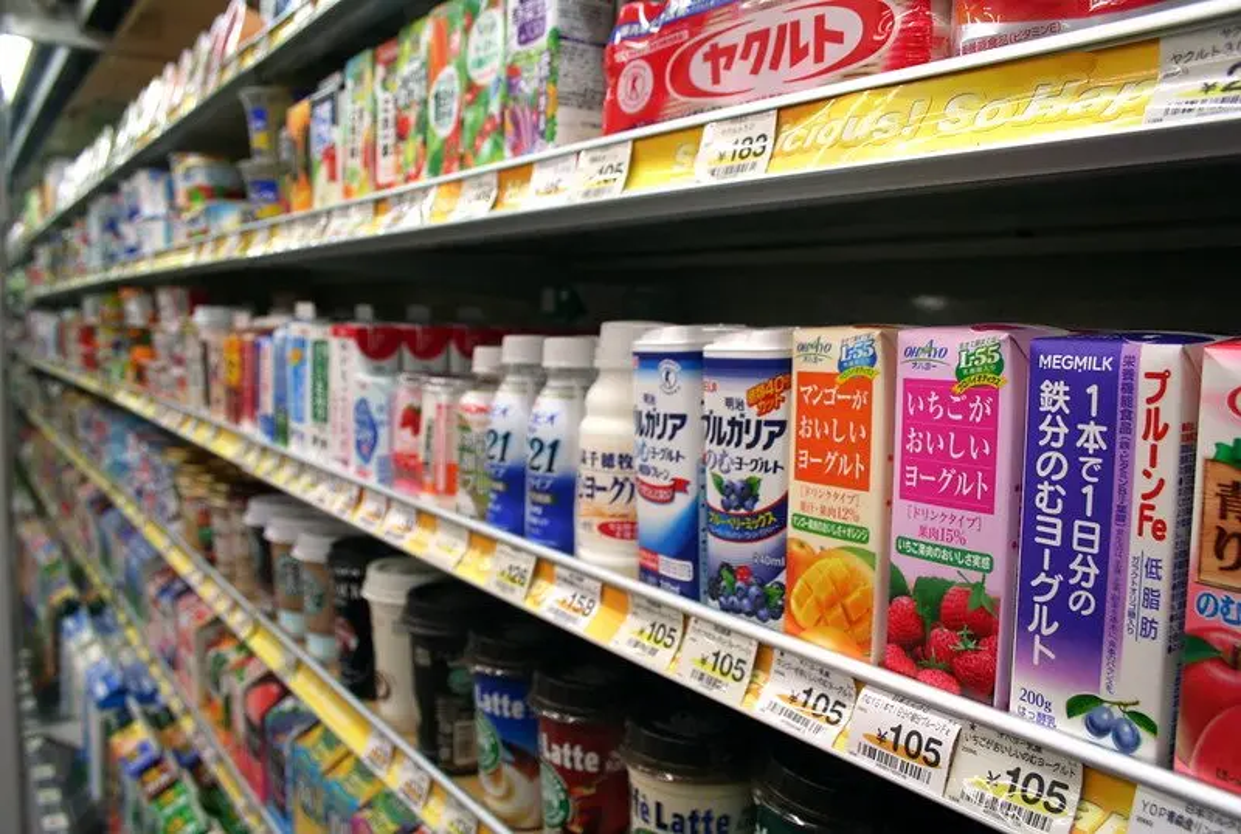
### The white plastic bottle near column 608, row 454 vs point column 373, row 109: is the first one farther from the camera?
No.

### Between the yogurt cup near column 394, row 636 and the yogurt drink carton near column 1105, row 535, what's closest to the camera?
The yogurt drink carton.

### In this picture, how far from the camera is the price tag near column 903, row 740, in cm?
46.9 cm.

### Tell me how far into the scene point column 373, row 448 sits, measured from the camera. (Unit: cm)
87.2 cm.

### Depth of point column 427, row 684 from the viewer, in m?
0.809 m.

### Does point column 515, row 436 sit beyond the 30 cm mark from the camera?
Yes.

